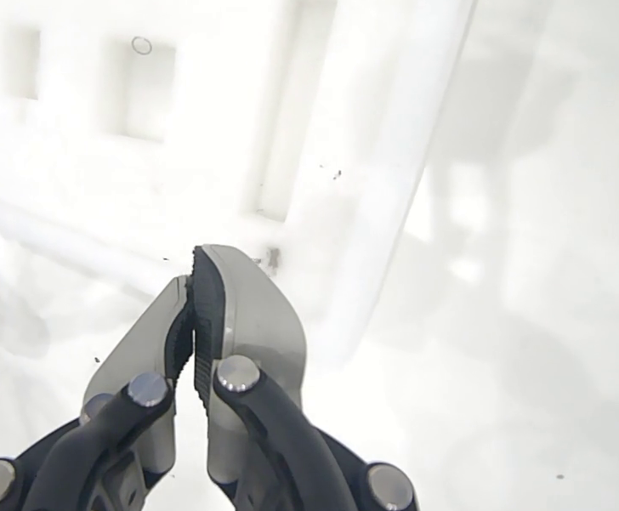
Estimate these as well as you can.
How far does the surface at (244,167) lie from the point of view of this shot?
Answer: 7.4 inches
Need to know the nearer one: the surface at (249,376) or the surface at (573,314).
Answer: the surface at (249,376)
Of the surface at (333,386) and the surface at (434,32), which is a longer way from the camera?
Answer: the surface at (333,386)
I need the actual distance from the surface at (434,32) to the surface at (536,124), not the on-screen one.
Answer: 2.4 inches
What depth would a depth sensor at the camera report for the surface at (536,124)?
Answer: 7.3 inches
